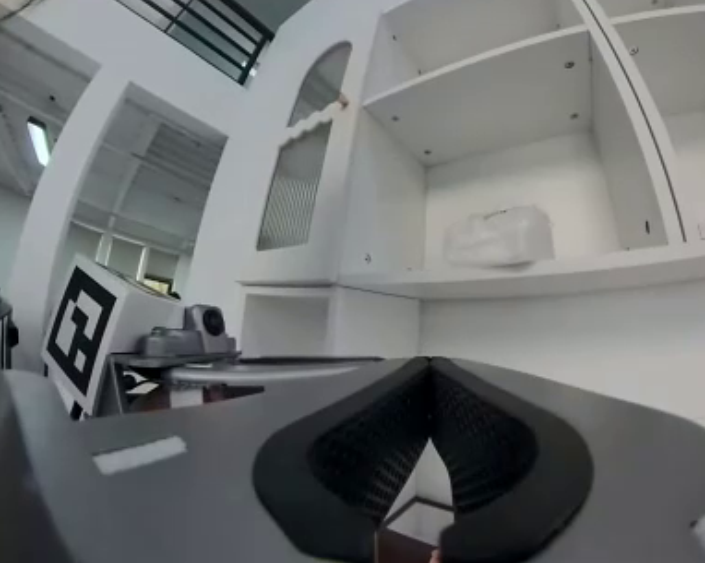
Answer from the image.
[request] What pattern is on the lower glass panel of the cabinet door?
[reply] Fine vertical ridges
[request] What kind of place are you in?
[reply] Indoors, by a white cabinet with shelves
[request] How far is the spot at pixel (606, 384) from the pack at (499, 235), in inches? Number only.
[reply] 13.4
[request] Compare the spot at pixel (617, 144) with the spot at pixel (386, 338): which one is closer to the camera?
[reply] spot at pixel (617, 144)
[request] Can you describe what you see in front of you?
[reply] A pair of black, textured gripper fingers is in the foreground, with a white cabinet with open shelves behind them. A whitish, plastic-looking package sits on one shelf, and a cabinet door with glass panels is to its left. On the far left there is a white block with a black square marker, next to a small grey camera-like device.
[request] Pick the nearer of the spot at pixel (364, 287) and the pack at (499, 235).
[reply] pack at (499, 235)
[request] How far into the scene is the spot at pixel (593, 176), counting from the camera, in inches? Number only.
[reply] 13.8
